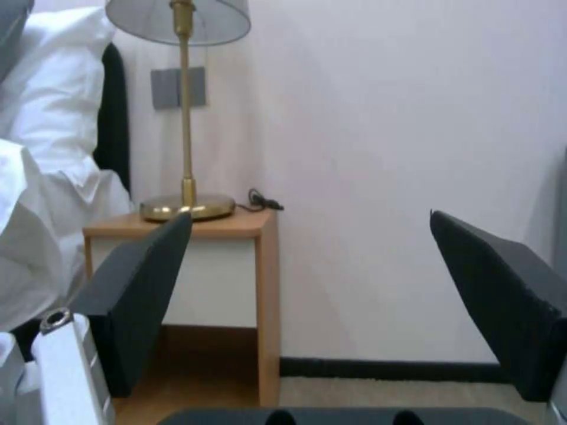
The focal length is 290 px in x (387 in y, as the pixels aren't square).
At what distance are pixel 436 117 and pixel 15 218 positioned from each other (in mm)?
960

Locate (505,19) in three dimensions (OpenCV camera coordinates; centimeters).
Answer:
(61.0, -40.7, 80.1)

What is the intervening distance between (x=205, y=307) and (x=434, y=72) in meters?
0.79

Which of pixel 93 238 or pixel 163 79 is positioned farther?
pixel 163 79

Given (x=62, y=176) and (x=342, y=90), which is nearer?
(x=62, y=176)

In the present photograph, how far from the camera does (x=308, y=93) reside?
2.870 feet

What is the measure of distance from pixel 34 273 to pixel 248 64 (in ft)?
2.15

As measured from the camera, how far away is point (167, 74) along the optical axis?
2.960 ft

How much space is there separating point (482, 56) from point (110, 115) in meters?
1.10

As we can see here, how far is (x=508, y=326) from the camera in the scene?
0.292ft

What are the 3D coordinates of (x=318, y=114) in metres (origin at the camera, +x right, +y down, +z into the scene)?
(0.097, -0.230, 0.878)

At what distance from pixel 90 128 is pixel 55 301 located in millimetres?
402

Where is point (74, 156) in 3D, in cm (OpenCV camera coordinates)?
(-54.2, -11.4, 73.7)

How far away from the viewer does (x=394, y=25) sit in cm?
83.1

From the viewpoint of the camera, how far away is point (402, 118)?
2.809 feet

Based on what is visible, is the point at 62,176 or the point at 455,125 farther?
the point at 455,125

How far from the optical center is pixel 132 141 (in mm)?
932

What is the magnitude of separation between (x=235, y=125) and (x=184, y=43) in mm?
252

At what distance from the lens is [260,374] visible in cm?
62.6

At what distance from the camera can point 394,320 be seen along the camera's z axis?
921 millimetres

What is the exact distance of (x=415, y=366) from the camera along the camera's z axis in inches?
36.40
